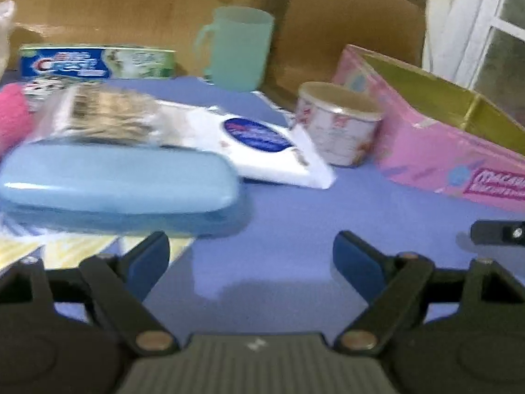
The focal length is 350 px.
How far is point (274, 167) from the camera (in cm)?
24.5
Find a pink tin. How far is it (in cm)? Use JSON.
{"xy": [456, 157], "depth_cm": 29.0}
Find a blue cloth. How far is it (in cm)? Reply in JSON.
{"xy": [294, 222], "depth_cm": 22.3}
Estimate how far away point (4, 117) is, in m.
0.159
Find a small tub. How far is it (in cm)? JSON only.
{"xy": [335, 123], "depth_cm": 29.1}
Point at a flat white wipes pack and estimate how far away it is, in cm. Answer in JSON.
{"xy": [257, 142], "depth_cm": 26.0}
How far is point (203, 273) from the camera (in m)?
0.168
